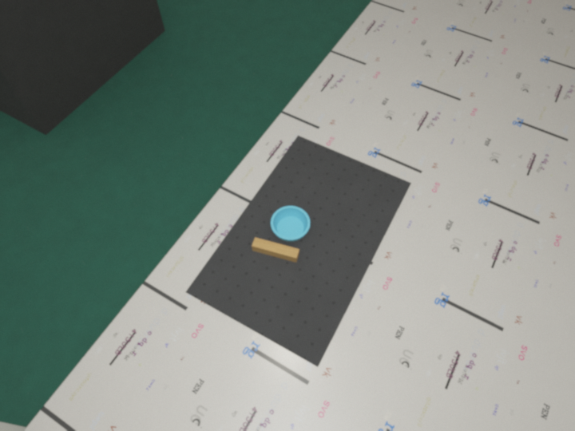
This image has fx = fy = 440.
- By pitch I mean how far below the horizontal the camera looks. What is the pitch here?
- 59 deg
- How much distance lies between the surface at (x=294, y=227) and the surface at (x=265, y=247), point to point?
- 0.076 m
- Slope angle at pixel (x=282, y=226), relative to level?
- 1 deg
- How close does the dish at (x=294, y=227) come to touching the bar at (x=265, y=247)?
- 0.011 m
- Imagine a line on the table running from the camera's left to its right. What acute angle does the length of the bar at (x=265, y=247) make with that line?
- 17 deg
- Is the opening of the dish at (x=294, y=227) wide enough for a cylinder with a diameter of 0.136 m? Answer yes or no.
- no
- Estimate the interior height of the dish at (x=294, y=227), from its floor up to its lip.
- 0.020 m
